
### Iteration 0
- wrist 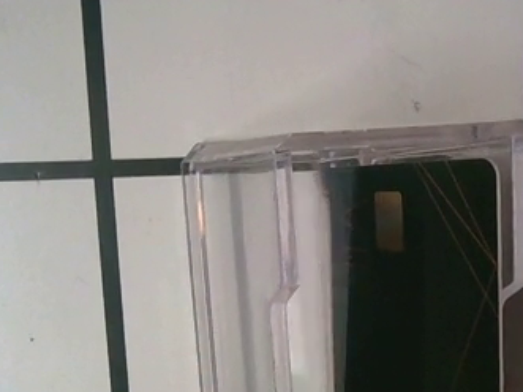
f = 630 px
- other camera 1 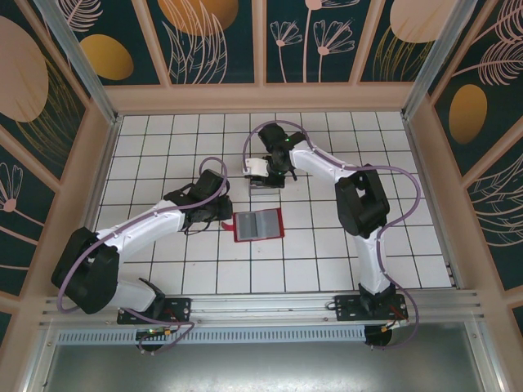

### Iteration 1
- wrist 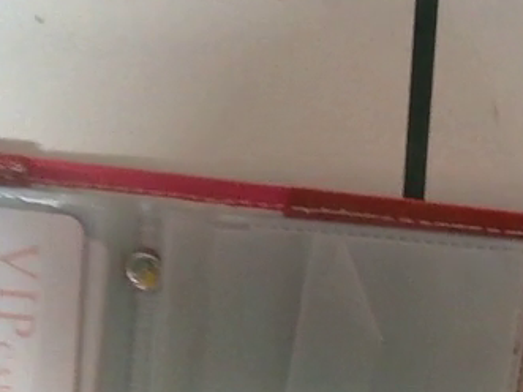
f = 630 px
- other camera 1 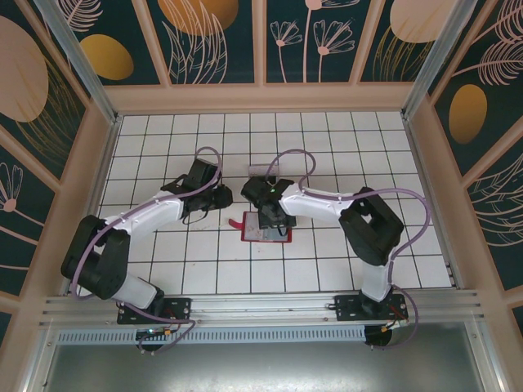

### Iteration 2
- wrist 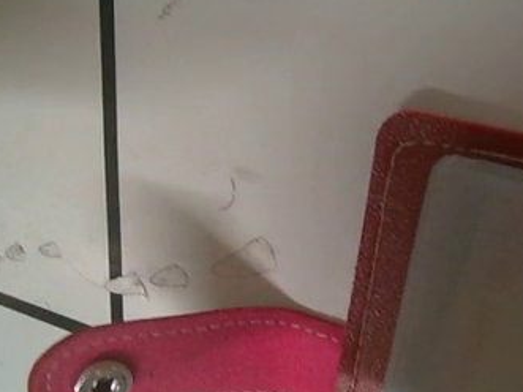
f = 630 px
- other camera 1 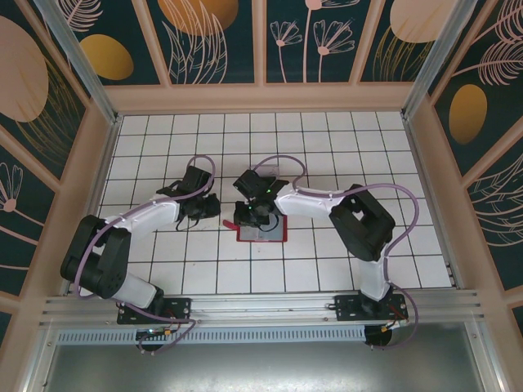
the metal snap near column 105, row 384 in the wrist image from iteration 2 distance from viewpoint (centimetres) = 11.3
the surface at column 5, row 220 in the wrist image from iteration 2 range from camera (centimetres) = 16.0
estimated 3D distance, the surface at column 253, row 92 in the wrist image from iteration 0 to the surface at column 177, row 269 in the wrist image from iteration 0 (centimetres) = 4.3
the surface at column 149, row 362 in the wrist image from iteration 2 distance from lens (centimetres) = 11.6
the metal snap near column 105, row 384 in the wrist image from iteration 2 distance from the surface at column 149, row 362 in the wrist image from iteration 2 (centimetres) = 0.9
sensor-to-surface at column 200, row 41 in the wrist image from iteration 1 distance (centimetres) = 10.6
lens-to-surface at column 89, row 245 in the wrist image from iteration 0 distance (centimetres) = 14.2
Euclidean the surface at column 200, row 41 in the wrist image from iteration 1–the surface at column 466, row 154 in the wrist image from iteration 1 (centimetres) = 4.9
